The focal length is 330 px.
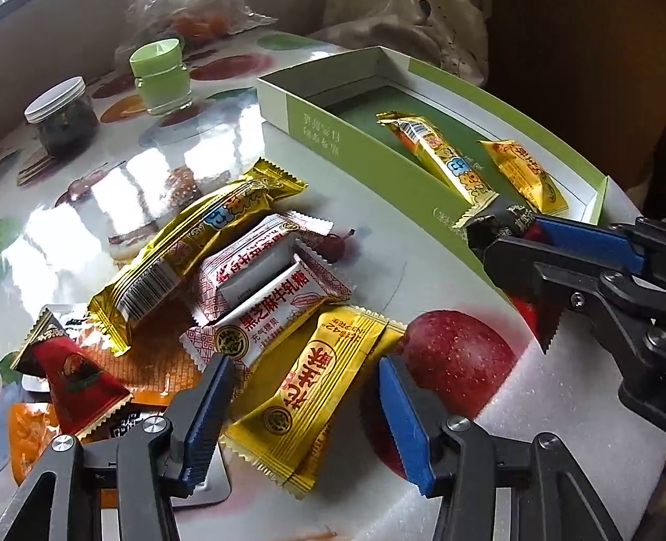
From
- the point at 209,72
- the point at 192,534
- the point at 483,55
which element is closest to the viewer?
the point at 192,534

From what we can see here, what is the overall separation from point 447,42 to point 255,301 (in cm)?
65.4

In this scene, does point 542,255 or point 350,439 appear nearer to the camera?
point 542,255

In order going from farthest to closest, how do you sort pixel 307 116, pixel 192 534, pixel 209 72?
pixel 209 72, pixel 307 116, pixel 192 534

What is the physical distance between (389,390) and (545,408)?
86 millimetres

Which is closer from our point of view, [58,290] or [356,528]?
[356,528]

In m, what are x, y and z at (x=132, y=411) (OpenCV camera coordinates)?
(-0.082, 0.059, 0.108)

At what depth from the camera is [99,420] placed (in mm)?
97

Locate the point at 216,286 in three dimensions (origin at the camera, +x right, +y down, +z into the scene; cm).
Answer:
(-4.8, 0.6, 13.0)

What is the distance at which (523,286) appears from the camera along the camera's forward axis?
99 millimetres

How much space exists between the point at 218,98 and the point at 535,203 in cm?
28.1

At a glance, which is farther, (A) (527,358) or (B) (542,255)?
(A) (527,358)

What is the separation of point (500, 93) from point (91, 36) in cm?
95.3

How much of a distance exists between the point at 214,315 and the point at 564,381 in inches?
6.62

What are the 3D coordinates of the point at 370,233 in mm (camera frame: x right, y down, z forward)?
(21, -20, 176)

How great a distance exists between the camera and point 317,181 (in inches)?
7.73

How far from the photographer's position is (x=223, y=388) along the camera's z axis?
3.83 inches

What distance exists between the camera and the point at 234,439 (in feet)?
0.335

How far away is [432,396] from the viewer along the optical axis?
91 millimetres

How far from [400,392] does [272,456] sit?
0.050m

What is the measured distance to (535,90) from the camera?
66.0 centimetres

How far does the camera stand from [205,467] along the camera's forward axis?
0.074 metres

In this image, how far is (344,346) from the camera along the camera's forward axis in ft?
0.391
